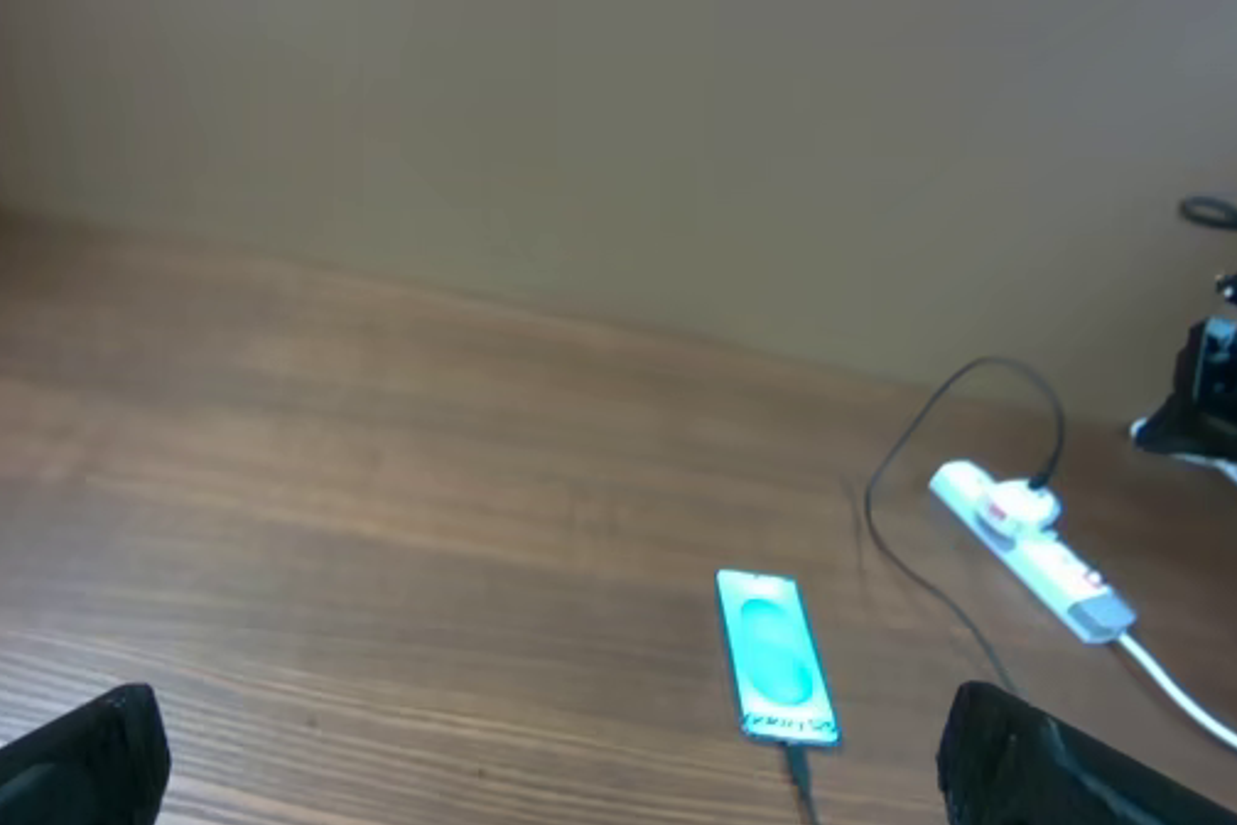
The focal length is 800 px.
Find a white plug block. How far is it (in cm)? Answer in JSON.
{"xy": [1066, 585], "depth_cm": 69.0}
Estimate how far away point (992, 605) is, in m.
0.68
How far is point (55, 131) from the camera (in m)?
0.78
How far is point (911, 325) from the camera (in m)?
0.91
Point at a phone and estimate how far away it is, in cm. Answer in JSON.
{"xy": [779, 671], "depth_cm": 57.2}
